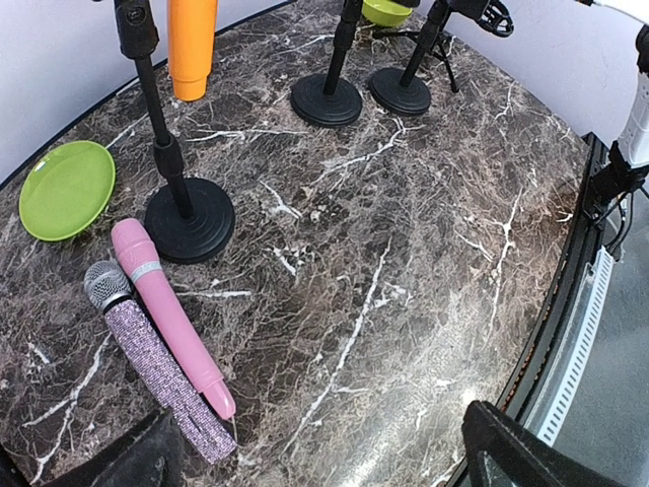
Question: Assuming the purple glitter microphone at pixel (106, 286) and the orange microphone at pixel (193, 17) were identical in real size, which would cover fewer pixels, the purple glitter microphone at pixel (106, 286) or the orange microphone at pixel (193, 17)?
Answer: the purple glitter microphone

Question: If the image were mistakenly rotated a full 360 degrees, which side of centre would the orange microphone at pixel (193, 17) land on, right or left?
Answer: left

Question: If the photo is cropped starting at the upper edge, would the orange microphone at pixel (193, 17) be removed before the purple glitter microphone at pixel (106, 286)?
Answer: yes

